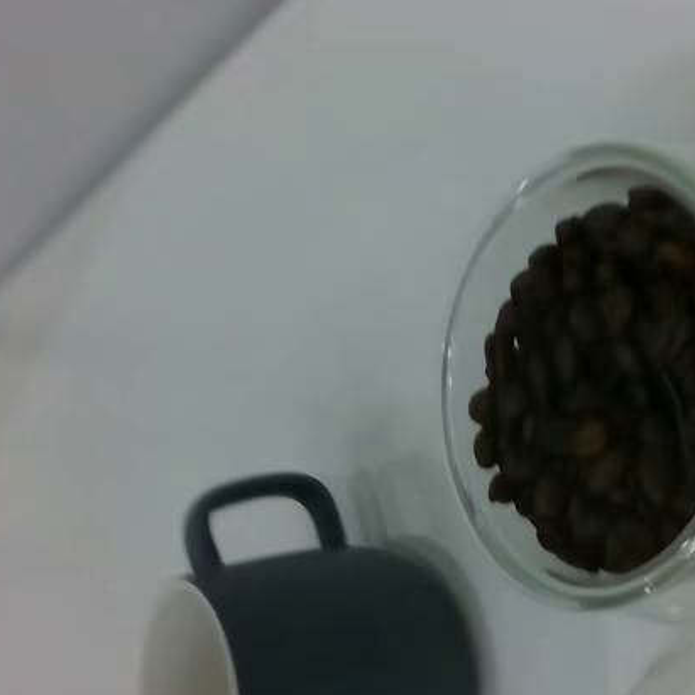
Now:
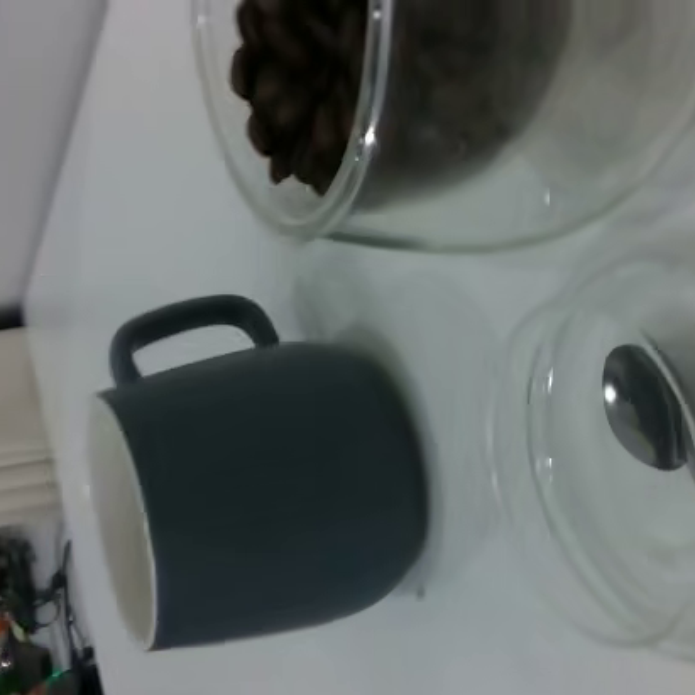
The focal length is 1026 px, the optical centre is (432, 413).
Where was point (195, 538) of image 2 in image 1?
out of view
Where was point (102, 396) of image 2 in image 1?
[199, 590]
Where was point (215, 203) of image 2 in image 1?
[275, 352]
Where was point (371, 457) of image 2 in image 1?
[436, 690]
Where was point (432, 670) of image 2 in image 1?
out of view
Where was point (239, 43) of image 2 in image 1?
[502, 389]
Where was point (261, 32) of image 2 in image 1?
[535, 397]
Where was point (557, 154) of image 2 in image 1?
out of view
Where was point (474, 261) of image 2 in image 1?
hidden
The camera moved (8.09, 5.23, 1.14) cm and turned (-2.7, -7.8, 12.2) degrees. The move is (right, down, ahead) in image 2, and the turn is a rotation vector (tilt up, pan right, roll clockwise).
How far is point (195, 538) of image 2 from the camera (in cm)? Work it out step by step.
Match in image 1: out of view, so can't triangulate
Depth ≈ 28.2 cm
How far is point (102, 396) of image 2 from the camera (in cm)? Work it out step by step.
Match in image 1: (199, 590)
Lens distortion: small
Without the rotation = (199, 590) rotated by (2.7, 7.8, -12.2) degrees = (379, 567)
Parallax in x = 379 - 102 = 277 px
Pixels from centre = 379 - 432 = -53 px
Depth = (focal length · move right - pixels from centre · move ahead) / parallax = (1026 · 8.09 - (-53) · 1.14) / 277 = (8300.34 - (-60.42)) / 277 = 8360.76 / 277 = 30.2 cm
